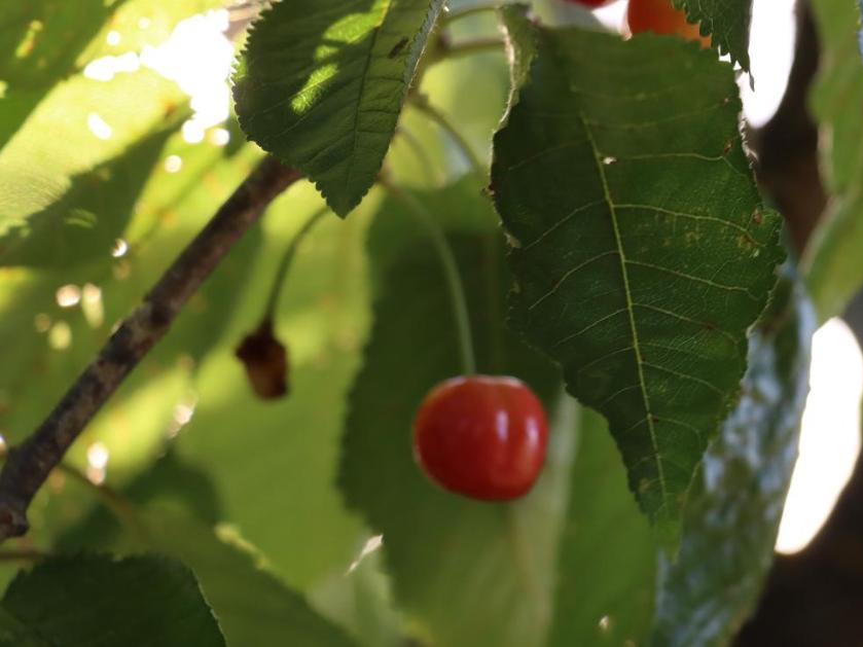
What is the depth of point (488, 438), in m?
0.453
